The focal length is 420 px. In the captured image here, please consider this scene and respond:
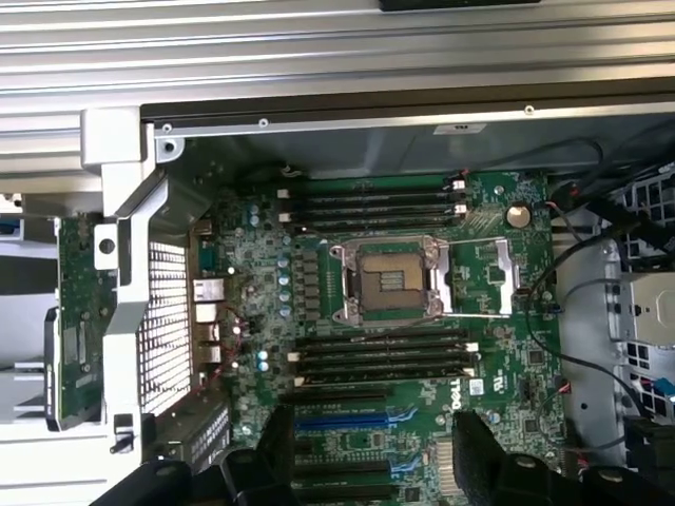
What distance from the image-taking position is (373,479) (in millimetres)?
348

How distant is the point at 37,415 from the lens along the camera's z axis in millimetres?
349

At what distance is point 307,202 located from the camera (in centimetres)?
35.7

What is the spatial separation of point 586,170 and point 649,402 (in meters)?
0.20

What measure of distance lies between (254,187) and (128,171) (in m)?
0.15

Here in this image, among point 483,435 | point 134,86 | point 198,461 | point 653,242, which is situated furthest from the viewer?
point 134,86

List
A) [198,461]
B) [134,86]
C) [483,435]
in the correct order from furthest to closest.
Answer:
1. [134,86]
2. [198,461]
3. [483,435]

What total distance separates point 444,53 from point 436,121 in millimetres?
221

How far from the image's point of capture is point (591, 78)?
0.38 metres

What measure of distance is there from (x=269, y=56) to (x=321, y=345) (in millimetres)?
272

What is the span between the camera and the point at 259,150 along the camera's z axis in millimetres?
261

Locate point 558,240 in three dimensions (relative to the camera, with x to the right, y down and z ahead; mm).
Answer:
(193, -15, 358)

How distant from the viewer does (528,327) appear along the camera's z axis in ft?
1.15

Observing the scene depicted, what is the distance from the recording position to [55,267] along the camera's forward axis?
13.91 inches

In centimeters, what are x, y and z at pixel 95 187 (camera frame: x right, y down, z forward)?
(-22.4, -6.6, 38.2)

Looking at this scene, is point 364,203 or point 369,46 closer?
point 364,203

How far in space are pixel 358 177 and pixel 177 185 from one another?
0.546ft

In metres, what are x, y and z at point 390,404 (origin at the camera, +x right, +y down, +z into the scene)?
(0.046, 0.124, 0.351)

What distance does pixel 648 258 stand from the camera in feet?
1.06

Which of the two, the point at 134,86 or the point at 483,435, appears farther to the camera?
the point at 134,86

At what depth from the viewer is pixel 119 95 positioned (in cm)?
38.7

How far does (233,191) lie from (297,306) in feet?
0.38

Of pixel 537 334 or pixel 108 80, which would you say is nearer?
pixel 537 334
